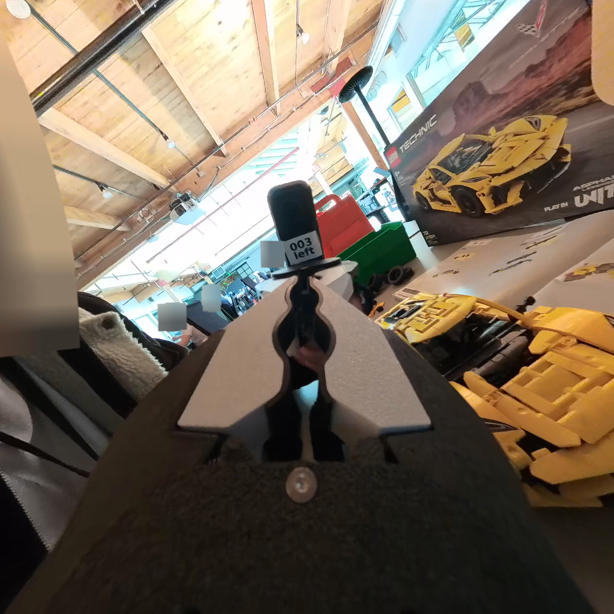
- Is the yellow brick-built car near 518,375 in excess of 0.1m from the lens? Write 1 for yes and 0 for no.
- 1
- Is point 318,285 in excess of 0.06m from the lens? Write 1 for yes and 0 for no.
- 1
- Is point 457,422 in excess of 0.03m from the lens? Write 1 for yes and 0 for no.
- 1
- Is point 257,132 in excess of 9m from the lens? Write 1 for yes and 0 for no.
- 0
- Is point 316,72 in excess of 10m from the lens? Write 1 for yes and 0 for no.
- 0
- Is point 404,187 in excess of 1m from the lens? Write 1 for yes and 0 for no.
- 0
